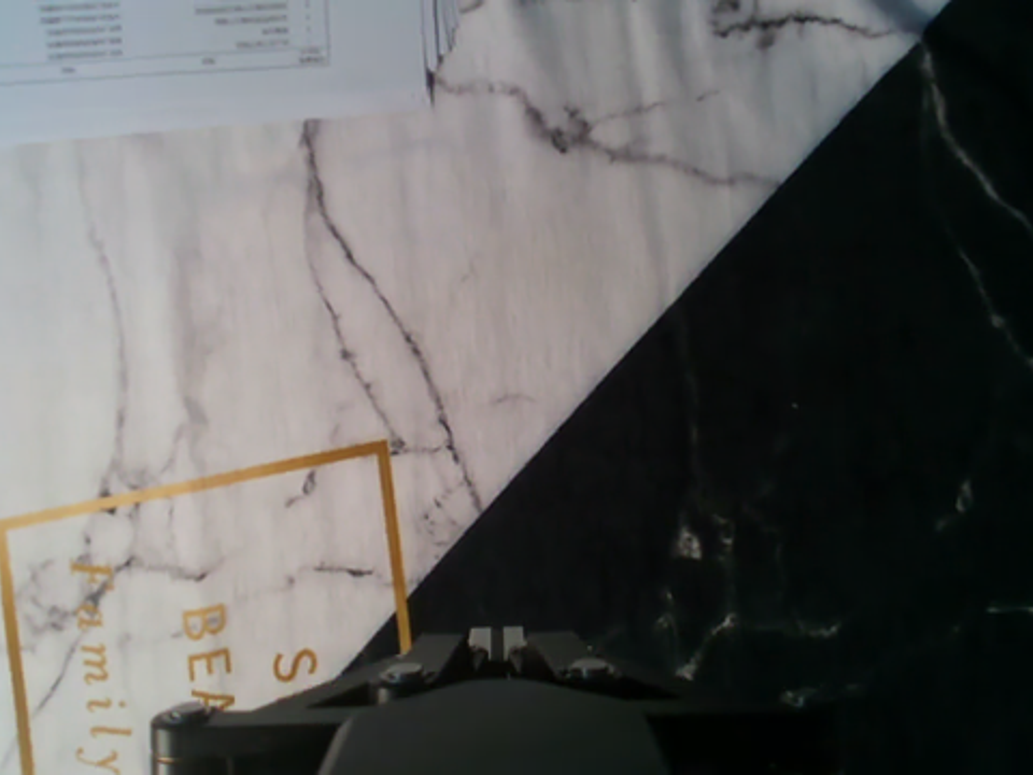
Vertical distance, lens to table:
0.422 m
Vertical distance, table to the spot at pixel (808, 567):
0.000 m
